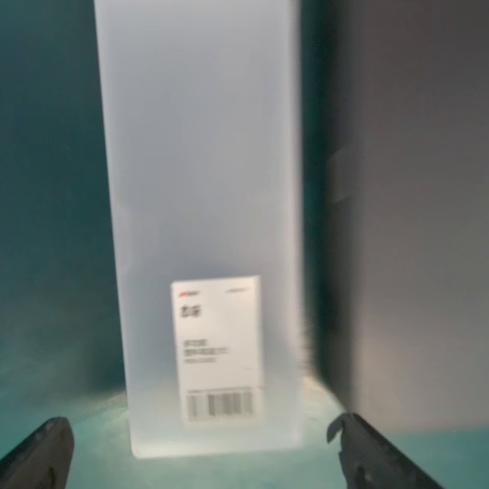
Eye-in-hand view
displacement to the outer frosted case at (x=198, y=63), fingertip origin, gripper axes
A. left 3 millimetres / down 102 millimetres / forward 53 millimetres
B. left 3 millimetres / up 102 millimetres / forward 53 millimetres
B
